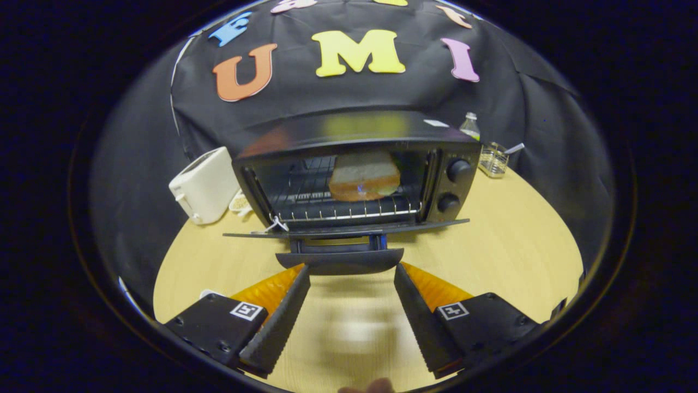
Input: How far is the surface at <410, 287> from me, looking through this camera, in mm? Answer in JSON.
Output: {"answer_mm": 104}
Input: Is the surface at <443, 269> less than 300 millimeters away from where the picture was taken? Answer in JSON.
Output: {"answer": true}
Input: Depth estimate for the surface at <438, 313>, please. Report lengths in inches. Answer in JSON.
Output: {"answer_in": 2.4}
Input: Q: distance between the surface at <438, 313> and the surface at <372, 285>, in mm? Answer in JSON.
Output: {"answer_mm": 180}
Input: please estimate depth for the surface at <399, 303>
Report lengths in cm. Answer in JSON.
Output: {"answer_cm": 18.9}
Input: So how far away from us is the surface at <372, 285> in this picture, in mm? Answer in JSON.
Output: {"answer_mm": 224}
